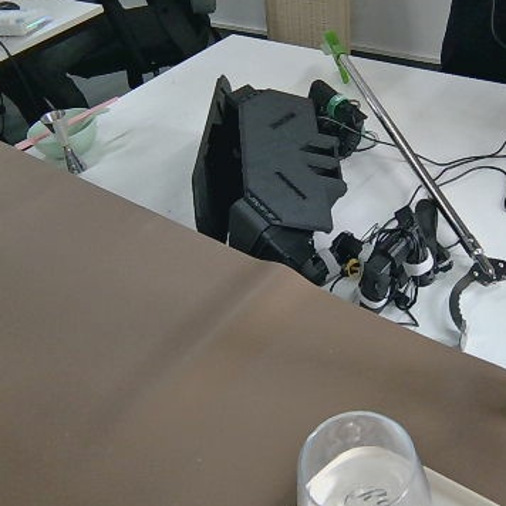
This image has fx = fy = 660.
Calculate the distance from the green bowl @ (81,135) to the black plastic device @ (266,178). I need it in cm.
57.1
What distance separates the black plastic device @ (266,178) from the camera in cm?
86.6
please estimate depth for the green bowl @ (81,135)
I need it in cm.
126.7
